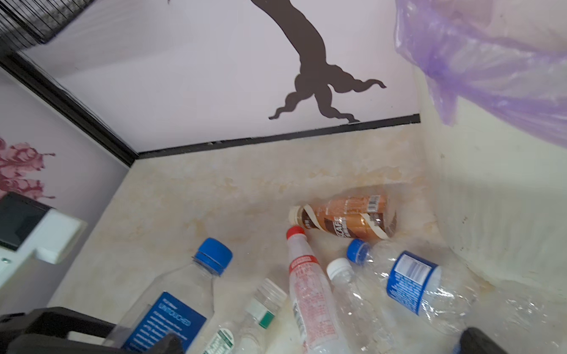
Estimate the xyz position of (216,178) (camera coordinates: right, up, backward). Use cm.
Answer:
(-14.0, -0.4, -63.5)

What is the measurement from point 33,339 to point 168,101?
0.563m

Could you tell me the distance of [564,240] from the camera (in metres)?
0.168

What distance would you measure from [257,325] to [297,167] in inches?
10.52

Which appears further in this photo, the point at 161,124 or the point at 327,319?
the point at 161,124

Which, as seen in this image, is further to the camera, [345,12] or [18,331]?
[345,12]

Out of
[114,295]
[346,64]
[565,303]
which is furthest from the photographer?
[114,295]

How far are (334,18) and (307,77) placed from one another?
0.115 metres

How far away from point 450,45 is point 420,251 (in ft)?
0.970

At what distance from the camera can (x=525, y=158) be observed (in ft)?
0.450

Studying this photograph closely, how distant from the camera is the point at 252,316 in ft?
1.306

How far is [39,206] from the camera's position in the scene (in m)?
0.215

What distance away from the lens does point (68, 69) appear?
67.7 centimetres

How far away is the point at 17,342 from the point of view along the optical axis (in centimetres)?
17.8

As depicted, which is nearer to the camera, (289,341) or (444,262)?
(444,262)

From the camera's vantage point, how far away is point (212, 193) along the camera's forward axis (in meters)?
0.611

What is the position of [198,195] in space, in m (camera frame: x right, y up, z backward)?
(-0.174, -0.038, -0.629)

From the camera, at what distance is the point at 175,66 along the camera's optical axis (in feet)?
1.974

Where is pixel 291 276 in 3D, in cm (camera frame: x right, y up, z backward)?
(1.3, -12.5, -37.9)

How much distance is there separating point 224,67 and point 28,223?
0.433m

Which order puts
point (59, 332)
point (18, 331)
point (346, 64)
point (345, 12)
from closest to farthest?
point (18, 331)
point (59, 332)
point (345, 12)
point (346, 64)

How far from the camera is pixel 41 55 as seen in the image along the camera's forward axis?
26.26 inches

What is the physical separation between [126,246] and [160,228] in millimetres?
81
